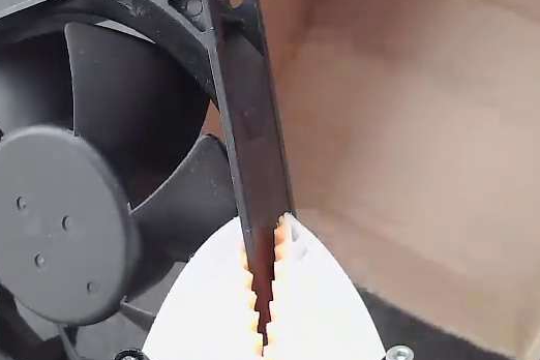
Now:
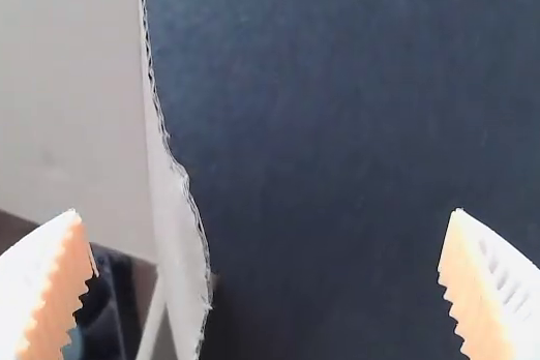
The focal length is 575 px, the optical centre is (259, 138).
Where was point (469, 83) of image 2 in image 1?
out of view
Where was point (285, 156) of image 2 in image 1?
out of view
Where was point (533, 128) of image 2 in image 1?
out of view
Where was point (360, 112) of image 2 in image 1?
out of view
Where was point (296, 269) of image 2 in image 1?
out of view
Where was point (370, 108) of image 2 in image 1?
out of view
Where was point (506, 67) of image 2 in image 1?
out of view
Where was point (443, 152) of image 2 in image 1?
out of view
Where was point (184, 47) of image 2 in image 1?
out of view
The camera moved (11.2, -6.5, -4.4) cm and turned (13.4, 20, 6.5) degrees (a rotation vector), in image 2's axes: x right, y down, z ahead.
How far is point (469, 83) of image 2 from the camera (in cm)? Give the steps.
Same point in image 1: out of view, so can't triangulate
Estimated depth: about 33.2 cm
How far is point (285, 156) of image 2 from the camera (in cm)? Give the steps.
Same point in image 1: out of view, so can't triangulate
Estimated depth: about 33.4 cm
